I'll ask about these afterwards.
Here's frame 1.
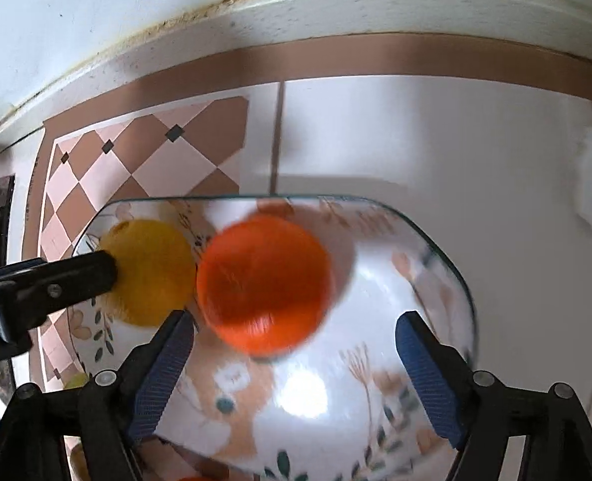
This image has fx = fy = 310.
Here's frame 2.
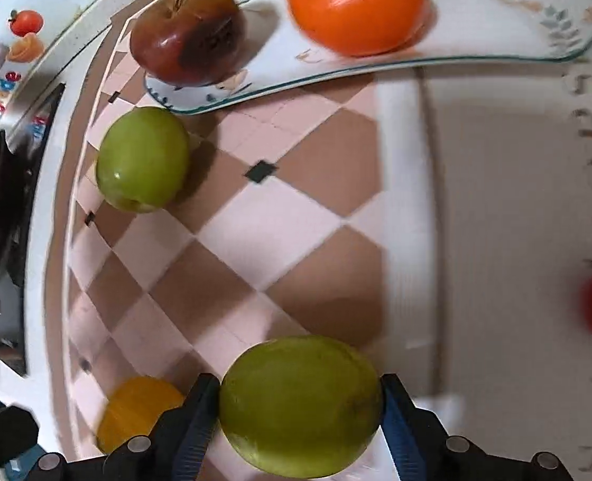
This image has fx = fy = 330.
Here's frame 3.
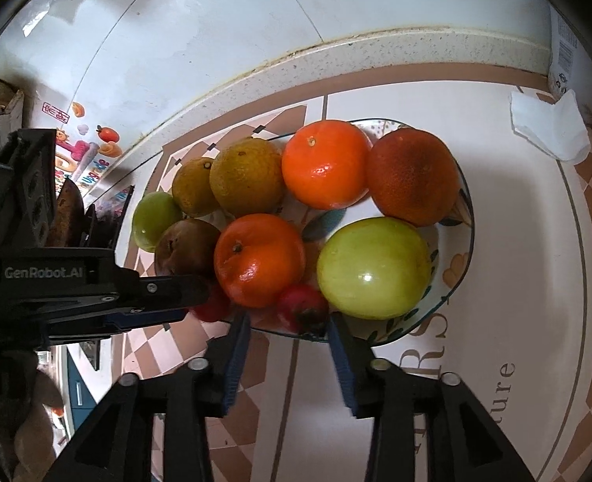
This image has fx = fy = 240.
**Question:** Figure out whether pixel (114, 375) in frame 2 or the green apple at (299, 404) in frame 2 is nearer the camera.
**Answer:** green apple at (299, 404) in frame 2

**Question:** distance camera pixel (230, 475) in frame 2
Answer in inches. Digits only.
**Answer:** 5.4

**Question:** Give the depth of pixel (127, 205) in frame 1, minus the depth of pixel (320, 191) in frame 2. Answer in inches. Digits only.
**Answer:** 1.3

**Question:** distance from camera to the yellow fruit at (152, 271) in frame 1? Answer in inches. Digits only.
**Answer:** 5.1

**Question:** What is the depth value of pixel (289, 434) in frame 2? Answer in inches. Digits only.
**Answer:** 3.1

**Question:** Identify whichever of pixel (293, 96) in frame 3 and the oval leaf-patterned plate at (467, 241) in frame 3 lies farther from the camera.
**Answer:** pixel (293, 96) in frame 3

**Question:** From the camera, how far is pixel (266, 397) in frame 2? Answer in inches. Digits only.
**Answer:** 3.4

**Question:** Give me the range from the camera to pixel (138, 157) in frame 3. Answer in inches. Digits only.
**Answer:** 16.6

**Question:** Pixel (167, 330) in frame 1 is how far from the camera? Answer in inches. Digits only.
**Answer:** 3.8

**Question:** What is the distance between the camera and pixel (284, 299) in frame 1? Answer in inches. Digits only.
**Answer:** 4.4

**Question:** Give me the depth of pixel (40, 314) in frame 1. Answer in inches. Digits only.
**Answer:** 3.1

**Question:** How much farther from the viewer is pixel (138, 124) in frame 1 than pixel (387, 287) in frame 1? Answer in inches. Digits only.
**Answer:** 3.0

